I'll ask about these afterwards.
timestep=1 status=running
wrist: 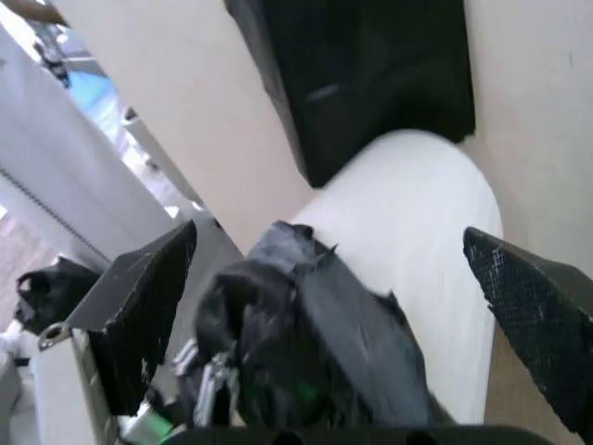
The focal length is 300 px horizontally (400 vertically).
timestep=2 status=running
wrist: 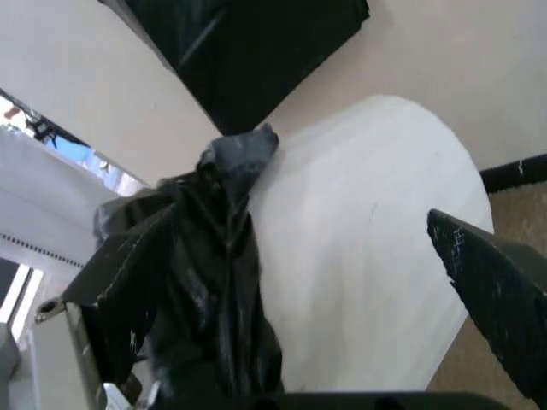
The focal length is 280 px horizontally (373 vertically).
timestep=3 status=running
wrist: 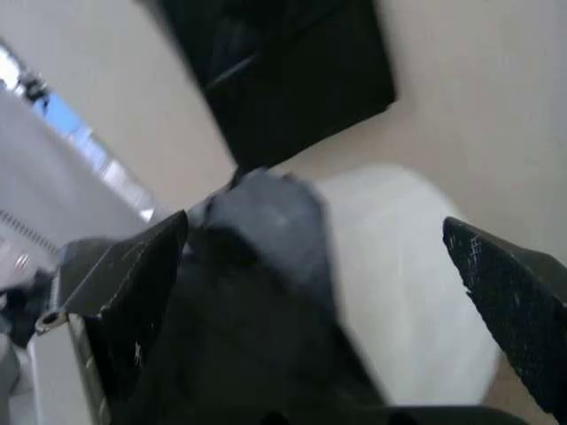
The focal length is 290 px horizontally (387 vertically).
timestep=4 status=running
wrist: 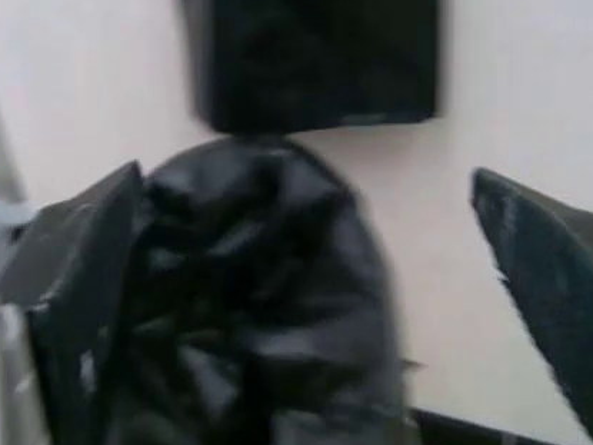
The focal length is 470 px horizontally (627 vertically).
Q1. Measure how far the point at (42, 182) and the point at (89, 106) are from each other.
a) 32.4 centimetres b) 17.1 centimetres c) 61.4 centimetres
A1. b

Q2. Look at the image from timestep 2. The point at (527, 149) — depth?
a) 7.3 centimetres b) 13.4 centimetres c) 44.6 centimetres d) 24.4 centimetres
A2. c

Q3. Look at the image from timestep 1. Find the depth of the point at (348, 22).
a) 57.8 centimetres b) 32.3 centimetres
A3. b

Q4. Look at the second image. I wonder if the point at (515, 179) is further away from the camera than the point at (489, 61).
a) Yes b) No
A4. a

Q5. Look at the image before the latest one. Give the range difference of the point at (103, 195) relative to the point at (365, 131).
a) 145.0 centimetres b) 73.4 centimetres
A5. b

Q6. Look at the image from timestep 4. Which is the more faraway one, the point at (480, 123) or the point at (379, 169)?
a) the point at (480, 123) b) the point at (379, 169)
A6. b

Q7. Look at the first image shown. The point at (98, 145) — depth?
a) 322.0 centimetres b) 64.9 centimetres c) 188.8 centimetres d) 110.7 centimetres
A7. d

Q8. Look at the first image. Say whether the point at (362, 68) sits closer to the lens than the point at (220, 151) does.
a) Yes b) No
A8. a

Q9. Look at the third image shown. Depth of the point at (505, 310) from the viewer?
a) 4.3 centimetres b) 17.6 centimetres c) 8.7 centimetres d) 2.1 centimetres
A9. c

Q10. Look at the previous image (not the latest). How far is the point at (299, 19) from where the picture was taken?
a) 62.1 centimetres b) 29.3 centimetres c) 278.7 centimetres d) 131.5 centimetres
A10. b

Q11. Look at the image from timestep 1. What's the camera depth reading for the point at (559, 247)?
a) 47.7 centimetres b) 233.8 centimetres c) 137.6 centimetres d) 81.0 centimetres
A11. a

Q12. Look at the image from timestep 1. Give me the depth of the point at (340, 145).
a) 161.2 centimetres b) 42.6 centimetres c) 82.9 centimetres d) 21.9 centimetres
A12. b

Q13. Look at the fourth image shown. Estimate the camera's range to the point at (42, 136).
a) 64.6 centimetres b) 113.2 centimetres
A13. a

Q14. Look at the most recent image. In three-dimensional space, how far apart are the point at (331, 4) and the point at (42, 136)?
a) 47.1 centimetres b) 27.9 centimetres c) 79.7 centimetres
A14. a

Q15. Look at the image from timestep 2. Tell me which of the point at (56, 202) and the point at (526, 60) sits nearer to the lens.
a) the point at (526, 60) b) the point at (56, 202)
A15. a

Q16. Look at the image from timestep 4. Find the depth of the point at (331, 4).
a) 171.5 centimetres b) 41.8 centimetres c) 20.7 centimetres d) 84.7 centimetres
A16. b

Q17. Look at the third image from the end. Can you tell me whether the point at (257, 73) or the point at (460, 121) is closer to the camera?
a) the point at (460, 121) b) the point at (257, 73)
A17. b

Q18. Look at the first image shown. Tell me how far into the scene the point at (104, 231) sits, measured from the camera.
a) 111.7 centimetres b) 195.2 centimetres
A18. a

